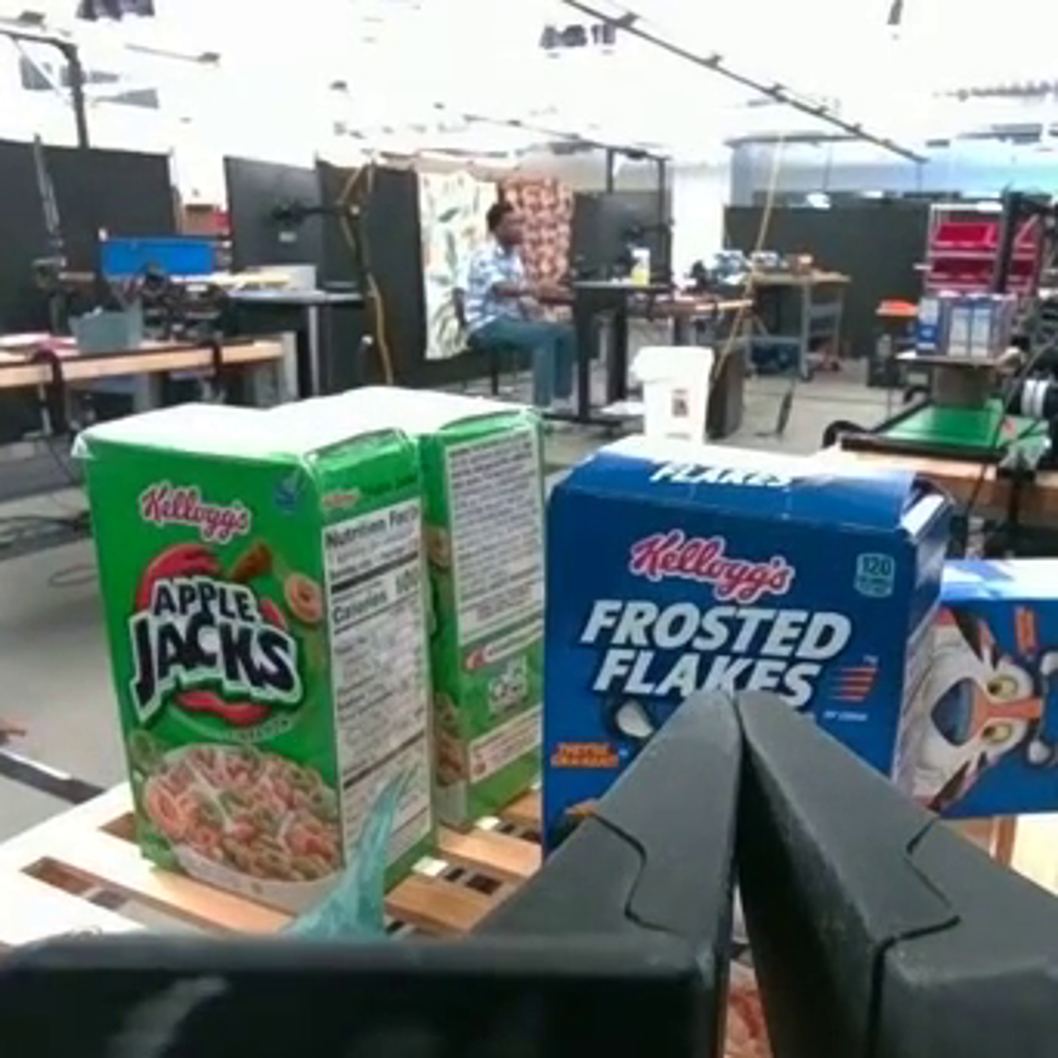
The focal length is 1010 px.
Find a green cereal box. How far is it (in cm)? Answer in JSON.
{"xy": [255, 511], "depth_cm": 23.2}
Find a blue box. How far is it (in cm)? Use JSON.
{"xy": [744, 561], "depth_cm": 19.0}
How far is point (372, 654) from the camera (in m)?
0.248
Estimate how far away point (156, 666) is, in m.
0.258
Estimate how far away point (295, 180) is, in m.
4.783
